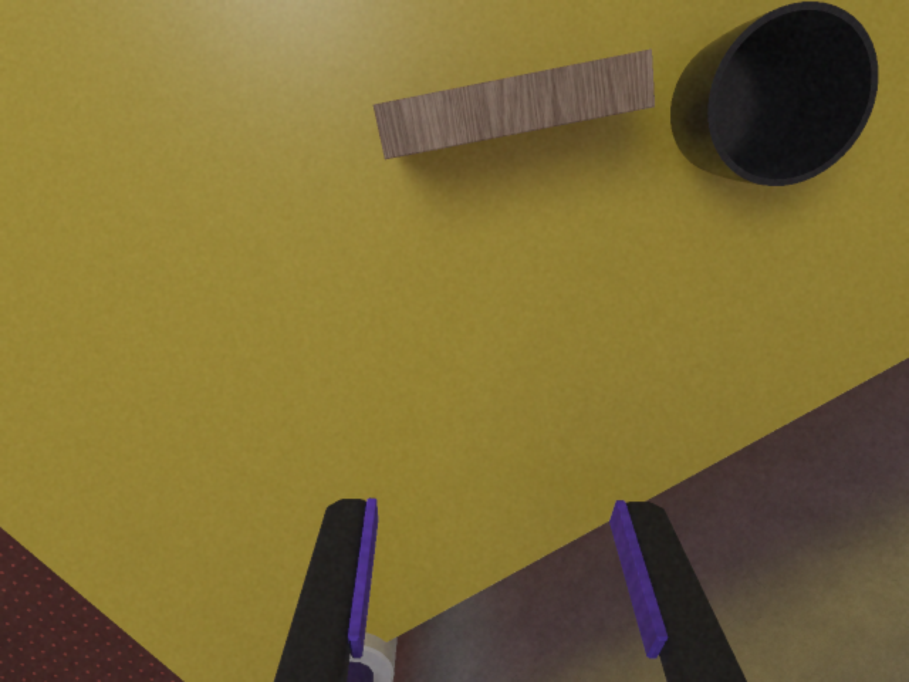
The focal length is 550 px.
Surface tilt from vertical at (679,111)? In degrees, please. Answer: 5
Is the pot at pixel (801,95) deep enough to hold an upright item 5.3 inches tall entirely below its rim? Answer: No.
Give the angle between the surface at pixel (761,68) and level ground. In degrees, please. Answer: 0
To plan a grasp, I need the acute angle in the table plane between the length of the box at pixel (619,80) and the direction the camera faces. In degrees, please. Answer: 83
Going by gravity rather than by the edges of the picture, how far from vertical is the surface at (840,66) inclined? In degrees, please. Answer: 2
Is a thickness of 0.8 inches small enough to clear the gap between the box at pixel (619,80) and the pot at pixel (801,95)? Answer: Yes.
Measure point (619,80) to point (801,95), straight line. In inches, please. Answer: 8.0
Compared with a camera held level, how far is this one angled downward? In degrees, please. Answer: 70
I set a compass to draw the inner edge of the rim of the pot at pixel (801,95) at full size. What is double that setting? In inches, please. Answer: 4.2
